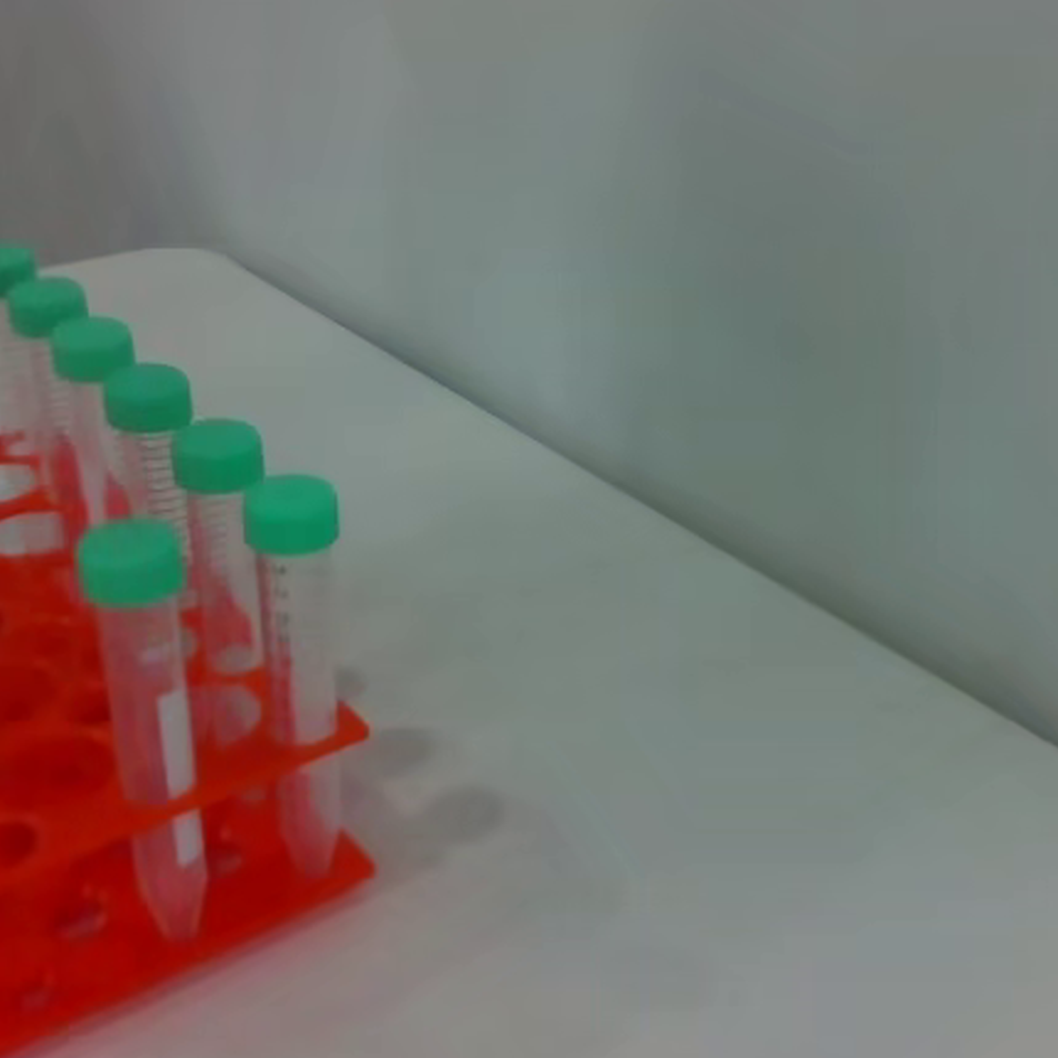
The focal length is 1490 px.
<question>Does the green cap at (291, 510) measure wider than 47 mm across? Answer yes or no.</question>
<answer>no</answer>
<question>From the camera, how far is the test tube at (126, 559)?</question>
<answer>32.7 cm</answer>
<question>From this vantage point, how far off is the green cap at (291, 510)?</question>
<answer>35.0 cm</answer>
